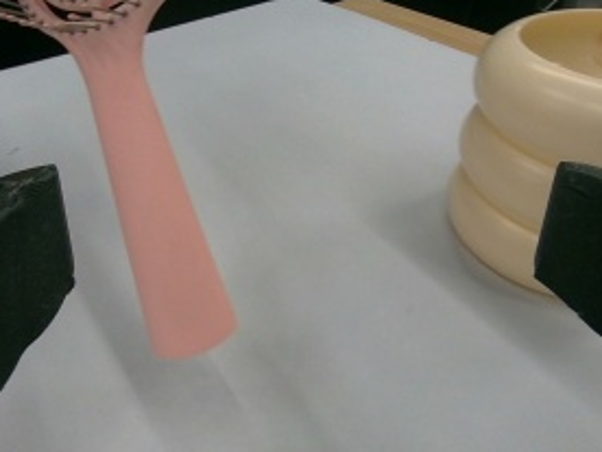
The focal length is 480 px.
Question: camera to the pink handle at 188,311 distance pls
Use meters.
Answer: 0.154 m

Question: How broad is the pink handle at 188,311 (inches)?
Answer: 0.9 in

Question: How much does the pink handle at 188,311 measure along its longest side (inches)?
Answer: 3.9 in

